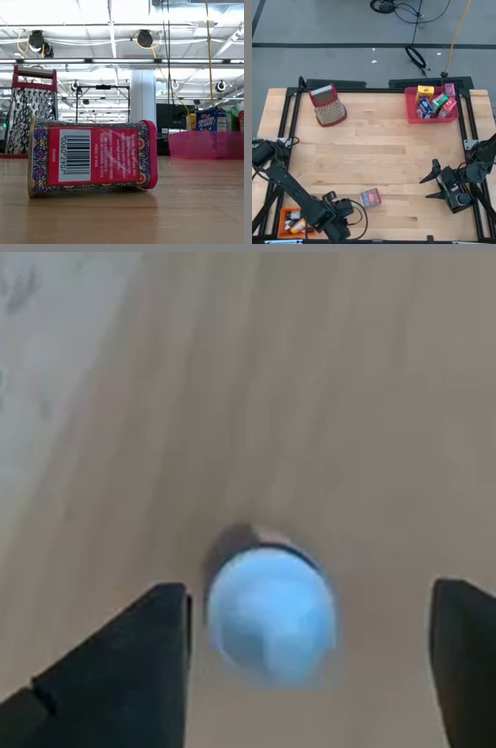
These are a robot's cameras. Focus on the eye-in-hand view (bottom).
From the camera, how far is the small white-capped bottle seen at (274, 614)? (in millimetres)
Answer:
116 millimetres
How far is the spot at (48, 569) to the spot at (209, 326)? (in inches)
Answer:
2 inches
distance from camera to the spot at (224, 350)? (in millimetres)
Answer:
138 millimetres
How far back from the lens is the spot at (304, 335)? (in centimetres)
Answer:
14 centimetres
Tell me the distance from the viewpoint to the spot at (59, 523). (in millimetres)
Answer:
141 millimetres
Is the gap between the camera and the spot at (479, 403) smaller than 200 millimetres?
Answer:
Yes
